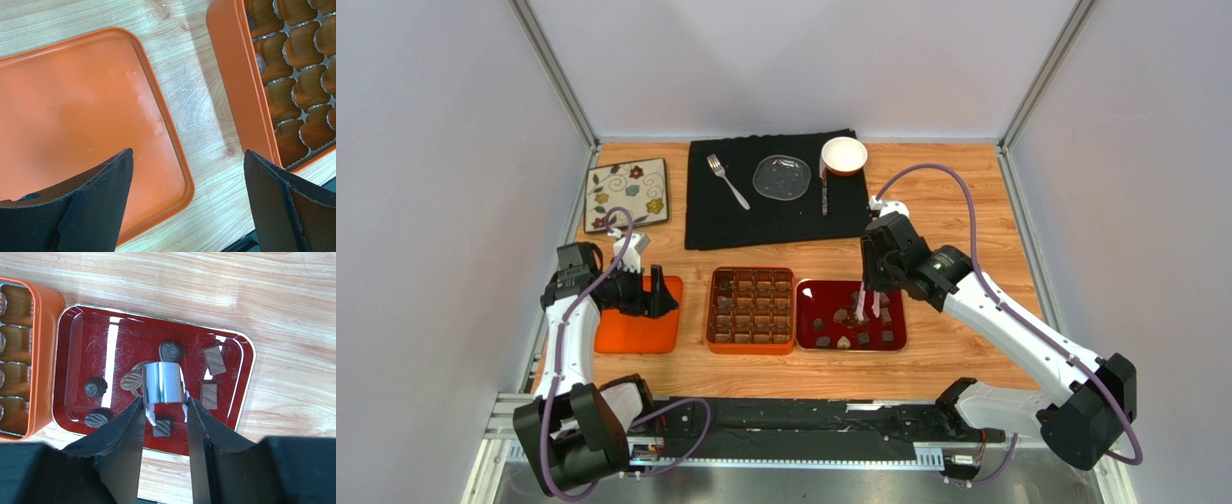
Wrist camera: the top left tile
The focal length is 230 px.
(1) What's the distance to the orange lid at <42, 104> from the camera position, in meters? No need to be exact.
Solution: 0.20 meters
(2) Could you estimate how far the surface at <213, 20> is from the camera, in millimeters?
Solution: 211 millimeters
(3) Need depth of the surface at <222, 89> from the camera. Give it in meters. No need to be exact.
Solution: 0.24 meters
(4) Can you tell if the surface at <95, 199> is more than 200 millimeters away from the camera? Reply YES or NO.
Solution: NO
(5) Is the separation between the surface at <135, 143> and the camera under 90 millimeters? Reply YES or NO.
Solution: NO
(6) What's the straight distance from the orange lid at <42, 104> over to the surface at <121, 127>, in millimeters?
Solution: 66 millimeters
